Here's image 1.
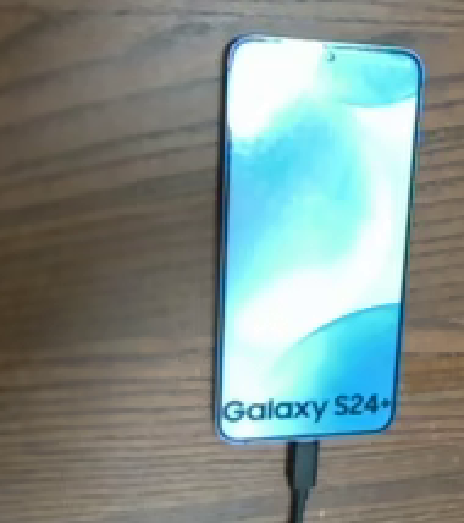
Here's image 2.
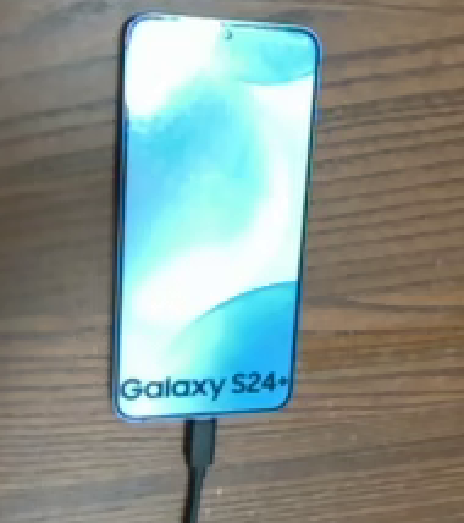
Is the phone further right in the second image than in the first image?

No.

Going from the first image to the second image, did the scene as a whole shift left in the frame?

Yes.

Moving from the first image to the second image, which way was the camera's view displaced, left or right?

Right.

